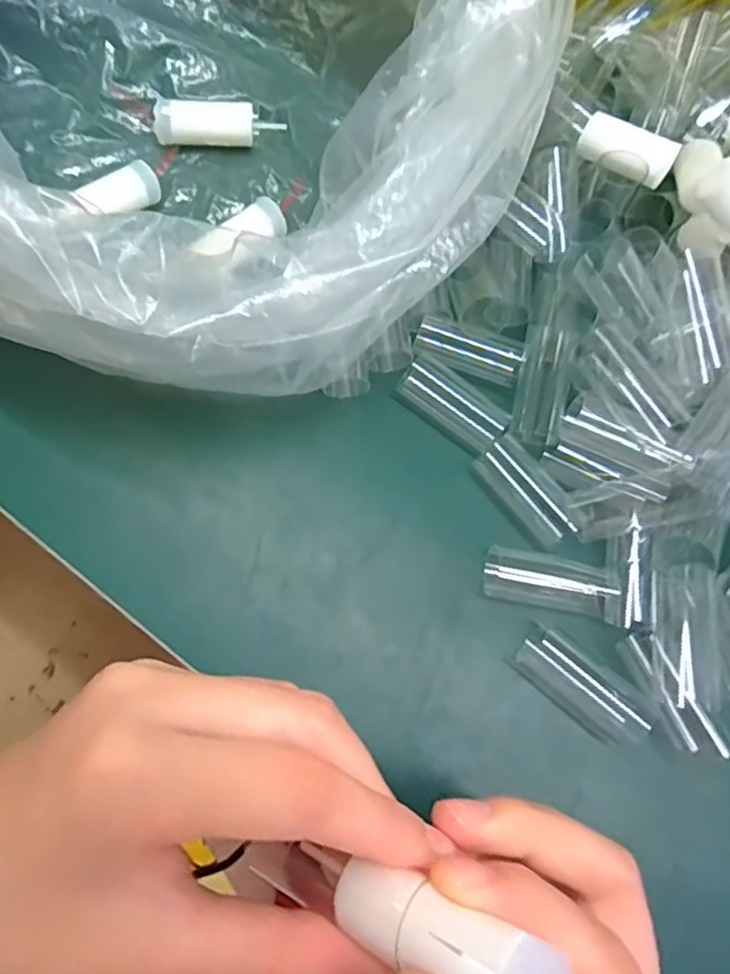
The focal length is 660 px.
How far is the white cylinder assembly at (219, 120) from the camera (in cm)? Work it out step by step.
Edge pixels: (153, 122), (286, 125)
Physical size ≈ 6.7 cm
Apparent size = √((286 - 153)² + (125 - 122)²) = 133 px
Distance from the camera = focal length × physical size / apparent size = 660 × 6.7 / 133 = 33.2 cm
